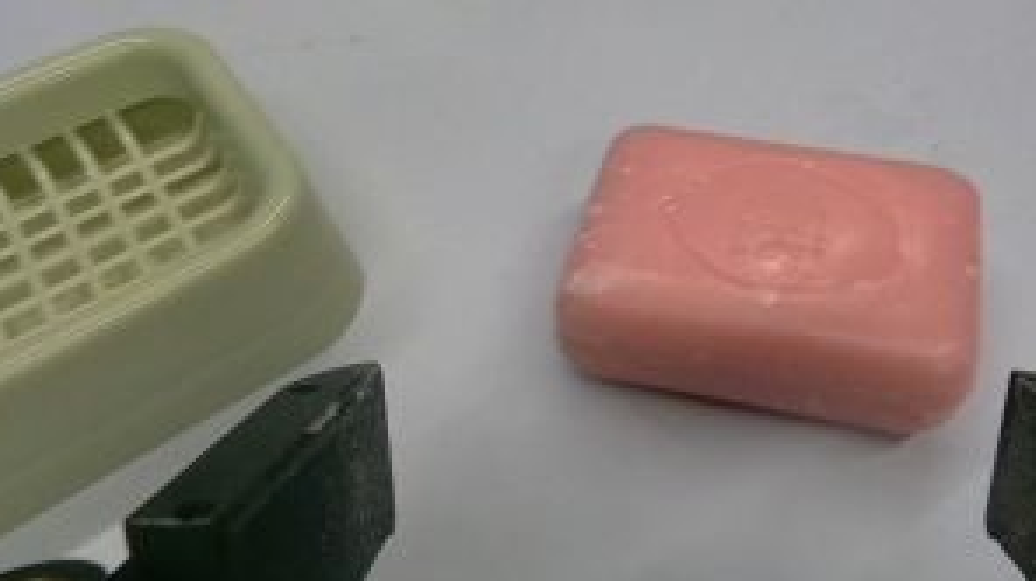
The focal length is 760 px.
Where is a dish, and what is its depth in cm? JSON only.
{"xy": [64, 260], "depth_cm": 15.9}
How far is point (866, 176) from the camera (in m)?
0.148
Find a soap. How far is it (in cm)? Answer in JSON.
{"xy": [775, 271], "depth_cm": 13.7}
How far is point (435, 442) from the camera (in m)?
0.152
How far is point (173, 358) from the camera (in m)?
0.142
